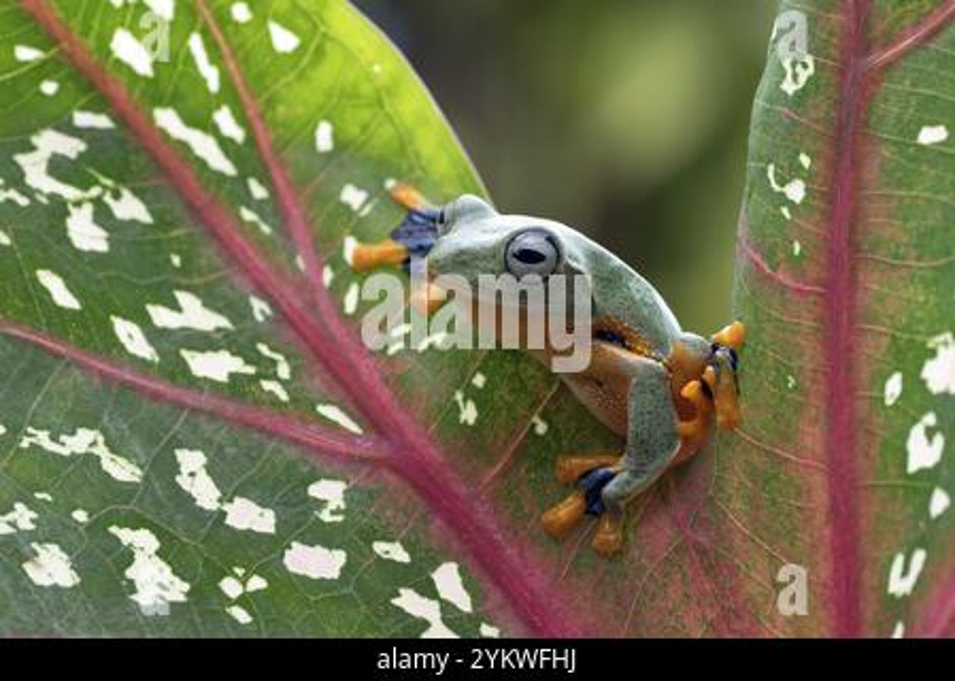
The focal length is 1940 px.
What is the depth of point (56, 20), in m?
0.277
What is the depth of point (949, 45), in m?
0.262
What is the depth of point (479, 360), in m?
0.292
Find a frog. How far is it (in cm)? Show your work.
Location: (622, 350)
Endpoints: (405, 184), (690, 456)
Apparent size = sqrt((690 - 405)^2 + (456 - 184)^2) = 394 px
Actual size ≈ 5.9 cm
Depth = focal length * actual size / apparent size = 1940 * 5.9 / 394 = 29.1 cm
